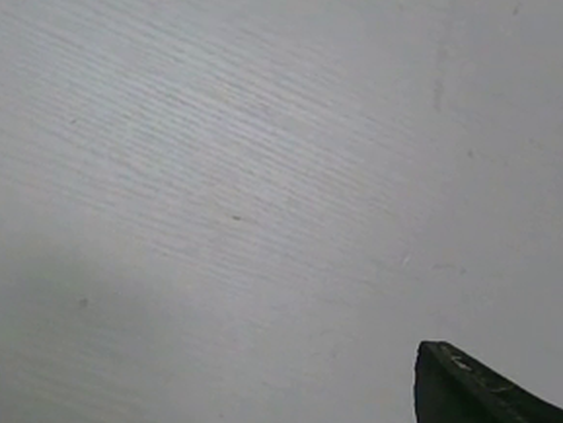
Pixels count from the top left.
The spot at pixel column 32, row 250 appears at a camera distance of 12.0 in.
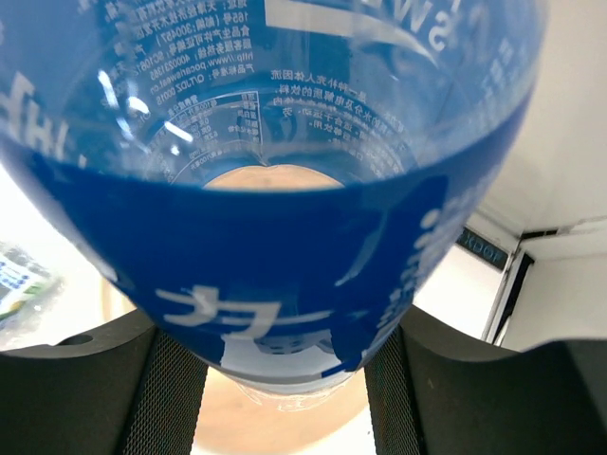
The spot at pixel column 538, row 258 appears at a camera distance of 22.8 in.
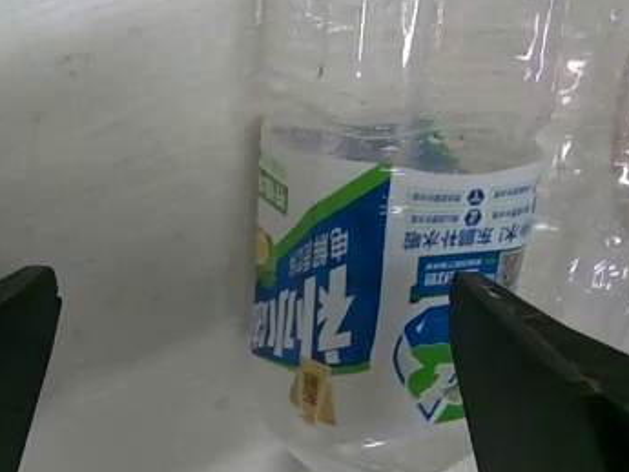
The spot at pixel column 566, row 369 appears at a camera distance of 3.7 in.
